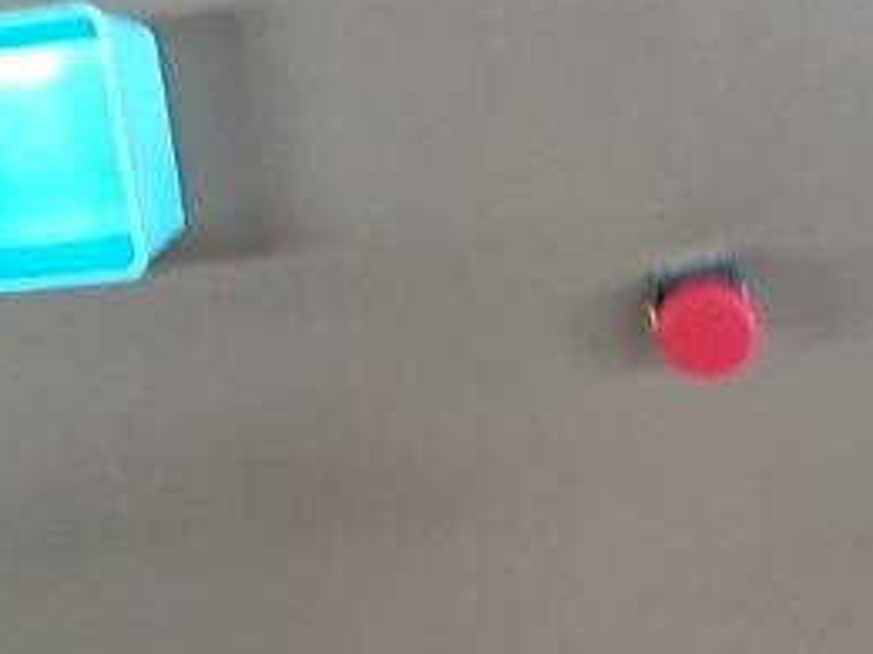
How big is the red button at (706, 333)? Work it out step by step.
True size ≈ 3.9 cm
Opposite edges: (706, 276), (706, 377)
Size in the image = 377 - 276 = 101 px
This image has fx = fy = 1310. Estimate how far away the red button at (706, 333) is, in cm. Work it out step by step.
Depth = focal length * true size / size in the image = 1310 * 3.9 / 101 = 50.6 cm
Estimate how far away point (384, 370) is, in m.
0.590
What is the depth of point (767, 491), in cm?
58.4
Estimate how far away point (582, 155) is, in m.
0.564
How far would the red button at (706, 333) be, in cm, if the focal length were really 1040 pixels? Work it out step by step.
Depth = focal length * true size / size in the image = 1040 * 3.9 / 101 = 40.2 cm
